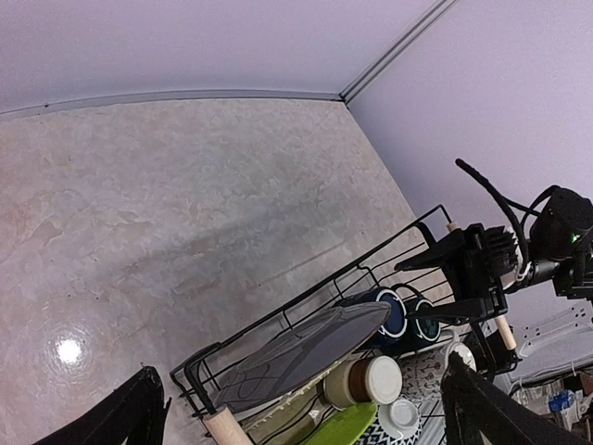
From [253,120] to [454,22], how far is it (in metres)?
0.585

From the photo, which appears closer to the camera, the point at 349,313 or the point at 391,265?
the point at 349,313

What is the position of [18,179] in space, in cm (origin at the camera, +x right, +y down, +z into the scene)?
(-35.7, -5.6, 31.1)

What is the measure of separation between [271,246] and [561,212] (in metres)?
0.399

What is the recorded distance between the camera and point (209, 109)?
22.14 inches

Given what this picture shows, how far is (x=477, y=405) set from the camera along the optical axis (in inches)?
2.69

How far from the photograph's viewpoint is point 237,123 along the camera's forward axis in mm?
589

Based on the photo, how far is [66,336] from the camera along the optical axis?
281 mm

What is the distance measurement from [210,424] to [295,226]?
0.406 m

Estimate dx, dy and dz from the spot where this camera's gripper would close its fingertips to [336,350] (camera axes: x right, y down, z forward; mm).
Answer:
(30, 51, 153)

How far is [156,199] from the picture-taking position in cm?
42.5

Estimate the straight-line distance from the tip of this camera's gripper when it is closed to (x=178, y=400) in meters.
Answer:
0.308

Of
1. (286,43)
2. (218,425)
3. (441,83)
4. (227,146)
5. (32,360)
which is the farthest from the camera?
(441,83)

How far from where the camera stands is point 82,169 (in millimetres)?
375

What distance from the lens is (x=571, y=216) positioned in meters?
0.254

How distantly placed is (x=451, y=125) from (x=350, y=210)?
380mm

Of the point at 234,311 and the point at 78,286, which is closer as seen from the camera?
the point at 78,286

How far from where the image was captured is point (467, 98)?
707 millimetres

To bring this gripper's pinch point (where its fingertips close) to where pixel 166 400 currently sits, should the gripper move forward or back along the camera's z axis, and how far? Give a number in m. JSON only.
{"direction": "forward", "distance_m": 0.221}

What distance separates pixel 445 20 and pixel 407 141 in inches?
14.06

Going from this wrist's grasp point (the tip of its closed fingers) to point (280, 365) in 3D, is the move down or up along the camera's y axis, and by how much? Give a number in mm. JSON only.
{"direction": "down", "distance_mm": 68}

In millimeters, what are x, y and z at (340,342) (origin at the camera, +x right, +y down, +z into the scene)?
(35, 97, 255)

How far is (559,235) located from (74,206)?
0.562 metres

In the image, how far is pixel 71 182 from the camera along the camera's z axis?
0.358 meters

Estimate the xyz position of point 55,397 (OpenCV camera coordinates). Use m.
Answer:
(-0.254, 0.182, 0.242)

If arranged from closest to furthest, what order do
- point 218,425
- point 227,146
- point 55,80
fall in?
point 218,425, point 55,80, point 227,146

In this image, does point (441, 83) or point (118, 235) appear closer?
point (118, 235)
